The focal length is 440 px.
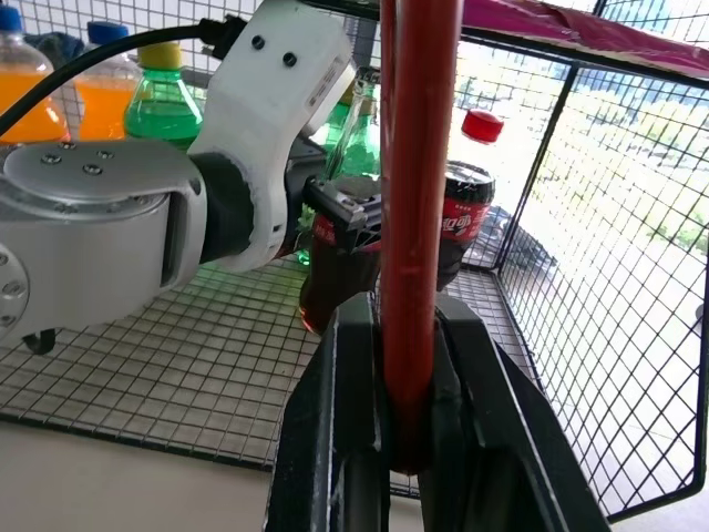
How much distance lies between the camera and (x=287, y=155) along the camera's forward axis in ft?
0.634

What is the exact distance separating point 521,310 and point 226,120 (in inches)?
11.58

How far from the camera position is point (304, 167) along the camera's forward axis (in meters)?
0.205

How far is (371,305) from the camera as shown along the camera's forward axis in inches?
3.18

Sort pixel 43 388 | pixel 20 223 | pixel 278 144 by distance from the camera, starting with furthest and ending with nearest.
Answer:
pixel 43 388, pixel 278 144, pixel 20 223

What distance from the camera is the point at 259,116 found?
0.171 meters

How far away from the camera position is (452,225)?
30.9 cm

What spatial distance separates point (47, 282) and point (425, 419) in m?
0.123

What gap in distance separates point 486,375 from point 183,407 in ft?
0.701

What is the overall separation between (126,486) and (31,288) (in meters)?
0.114

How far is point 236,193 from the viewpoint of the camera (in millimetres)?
179

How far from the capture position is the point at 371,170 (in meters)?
0.302

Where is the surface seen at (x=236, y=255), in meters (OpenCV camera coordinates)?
(-0.052, -0.005, 0.200)

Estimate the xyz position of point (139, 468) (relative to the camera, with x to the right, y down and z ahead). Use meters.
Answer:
(-0.099, 0.095, 0.203)

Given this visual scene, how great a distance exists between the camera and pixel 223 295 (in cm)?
32.8

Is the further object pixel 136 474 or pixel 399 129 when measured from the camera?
pixel 136 474

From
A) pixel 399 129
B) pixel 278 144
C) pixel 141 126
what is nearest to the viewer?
pixel 399 129

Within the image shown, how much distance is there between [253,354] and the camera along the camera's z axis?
0.282 metres

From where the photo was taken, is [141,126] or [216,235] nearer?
[216,235]

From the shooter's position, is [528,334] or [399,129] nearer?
[399,129]

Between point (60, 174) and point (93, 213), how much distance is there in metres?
0.020

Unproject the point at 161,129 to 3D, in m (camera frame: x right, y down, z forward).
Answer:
(-0.132, -0.095, 0.303)
